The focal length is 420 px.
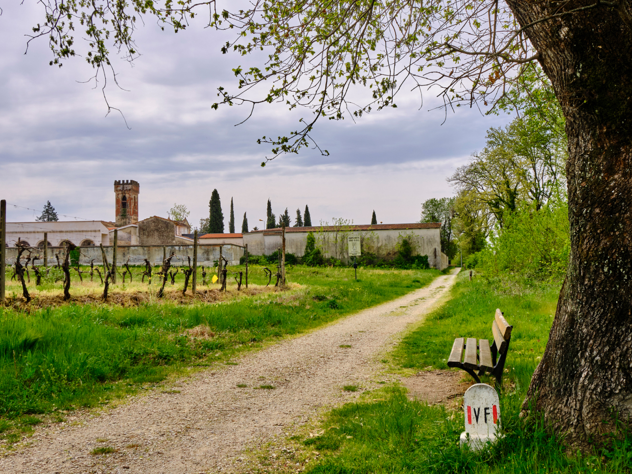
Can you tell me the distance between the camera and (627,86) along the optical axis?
117 inches

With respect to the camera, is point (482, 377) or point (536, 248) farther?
point (536, 248)

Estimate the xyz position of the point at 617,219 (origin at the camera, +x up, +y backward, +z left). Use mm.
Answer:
(131, -2945, -2227)

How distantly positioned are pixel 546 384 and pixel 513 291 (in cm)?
1187

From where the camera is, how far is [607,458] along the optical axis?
2836 mm

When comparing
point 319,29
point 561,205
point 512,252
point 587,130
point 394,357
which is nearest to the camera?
point 587,130

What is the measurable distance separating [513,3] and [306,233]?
39.0 metres

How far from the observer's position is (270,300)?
1247cm

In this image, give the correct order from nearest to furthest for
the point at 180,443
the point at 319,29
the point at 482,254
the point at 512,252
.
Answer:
the point at 180,443 < the point at 319,29 < the point at 512,252 < the point at 482,254

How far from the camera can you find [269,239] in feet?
141

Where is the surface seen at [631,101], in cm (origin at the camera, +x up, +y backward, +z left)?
(101, -296, -234)

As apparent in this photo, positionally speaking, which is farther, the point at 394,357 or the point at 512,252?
the point at 512,252

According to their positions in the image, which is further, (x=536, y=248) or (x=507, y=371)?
(x=536, y=248)

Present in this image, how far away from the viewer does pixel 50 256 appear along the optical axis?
36430 millimetres

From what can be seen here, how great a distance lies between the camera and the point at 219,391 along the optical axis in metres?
5.89

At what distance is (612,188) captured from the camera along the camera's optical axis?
9.78 ft

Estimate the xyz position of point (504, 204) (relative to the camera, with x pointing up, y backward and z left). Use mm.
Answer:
(2194, -27622, -12774)

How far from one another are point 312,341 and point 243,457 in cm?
530

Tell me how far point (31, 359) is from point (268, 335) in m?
4.35

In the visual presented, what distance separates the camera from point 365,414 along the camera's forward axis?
15.1 ft

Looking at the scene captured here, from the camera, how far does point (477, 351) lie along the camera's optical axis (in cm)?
570

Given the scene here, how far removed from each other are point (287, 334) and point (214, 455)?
593 cm

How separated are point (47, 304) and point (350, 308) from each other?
8.17m
